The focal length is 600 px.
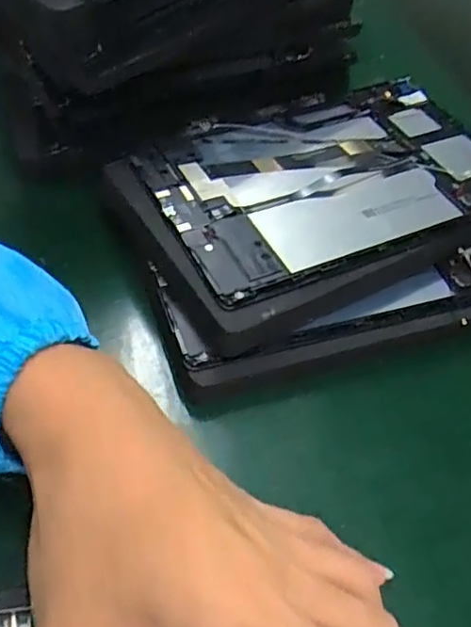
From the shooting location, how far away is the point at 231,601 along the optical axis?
0.20 m

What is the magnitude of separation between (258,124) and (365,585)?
0.30 metres

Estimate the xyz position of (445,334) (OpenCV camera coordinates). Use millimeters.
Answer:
(124, 12, 360)

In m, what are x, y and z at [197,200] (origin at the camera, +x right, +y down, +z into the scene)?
(-0.023, -0.069, 0.358)

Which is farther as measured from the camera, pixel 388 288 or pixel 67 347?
pixel 388 288

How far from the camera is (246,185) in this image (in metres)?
0.37

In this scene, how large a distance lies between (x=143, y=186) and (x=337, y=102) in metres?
0.17

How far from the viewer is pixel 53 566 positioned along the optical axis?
7.86 inches

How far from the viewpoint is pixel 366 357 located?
1.137 ft

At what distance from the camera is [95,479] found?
0.20 meters

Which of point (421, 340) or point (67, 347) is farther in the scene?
point (421, 340)

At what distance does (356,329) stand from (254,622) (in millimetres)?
188

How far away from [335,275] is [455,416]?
104 millimetres

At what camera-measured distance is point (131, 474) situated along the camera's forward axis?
207 millimetres

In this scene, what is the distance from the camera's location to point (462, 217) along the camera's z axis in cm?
37.6

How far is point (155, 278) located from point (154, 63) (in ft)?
0.49

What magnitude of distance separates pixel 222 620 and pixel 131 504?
0.05 m

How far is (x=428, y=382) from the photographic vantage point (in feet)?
1.14

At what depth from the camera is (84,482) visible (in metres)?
0.20

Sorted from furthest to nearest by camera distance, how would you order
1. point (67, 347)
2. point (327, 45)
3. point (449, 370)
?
point (327, 45) > point (449, 370) > point (67, 347)

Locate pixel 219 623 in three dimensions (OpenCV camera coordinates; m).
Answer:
(-0.005, 0.100, 0.197)

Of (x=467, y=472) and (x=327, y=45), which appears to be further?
(x=327, y=45)

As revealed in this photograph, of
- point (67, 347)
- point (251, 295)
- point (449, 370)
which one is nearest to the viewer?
point (67, 347)
